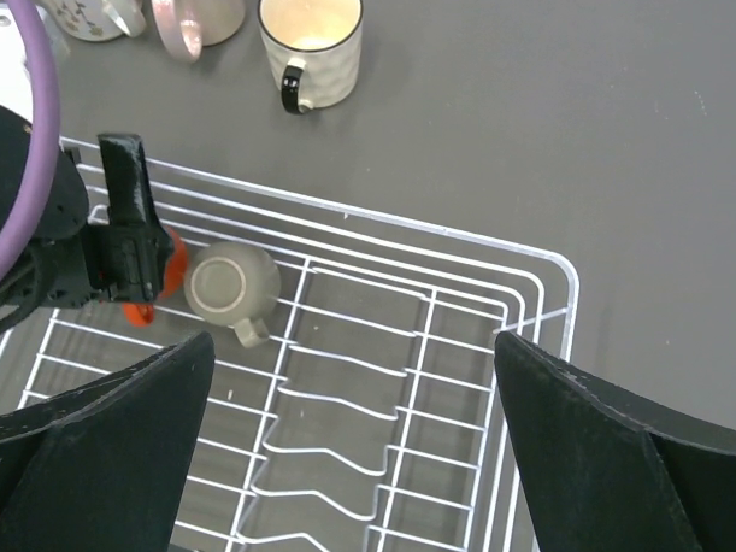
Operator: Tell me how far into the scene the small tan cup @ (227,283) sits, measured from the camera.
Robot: 33.2 cm
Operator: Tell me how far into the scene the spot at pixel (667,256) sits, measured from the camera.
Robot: 43.9 cm
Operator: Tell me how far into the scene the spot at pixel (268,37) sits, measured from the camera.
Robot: 38.6 cm
